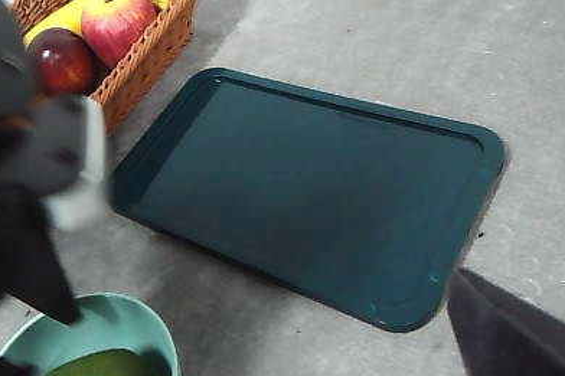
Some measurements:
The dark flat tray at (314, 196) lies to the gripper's right.
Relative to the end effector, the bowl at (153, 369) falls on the left.
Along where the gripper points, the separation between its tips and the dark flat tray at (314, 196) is 311 mm.
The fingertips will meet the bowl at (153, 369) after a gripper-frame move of 33 mm to the left, 191 mm down and 198 mm forward.
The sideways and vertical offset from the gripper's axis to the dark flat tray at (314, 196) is 75 mm to the right and 136 mm down.
